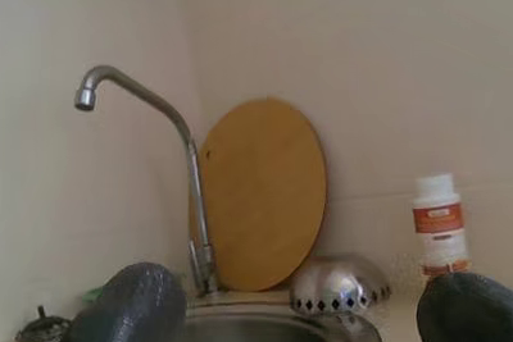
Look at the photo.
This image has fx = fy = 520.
A curtain drawn sideways across the camera's view hides the curved tap sooner than the white bottle @ <440, 224>. Was it drawn from the left or right? -> left
Would moving the white bottle @ <440, 224> a bit to the left, as the camera sees it, bring it sideways closer to the curved tap? -> yes
Assuming they are the same real size, which would fill more of this camera's frame, the curved tap or the white bottle @ <440, 224>? -> the white bottle
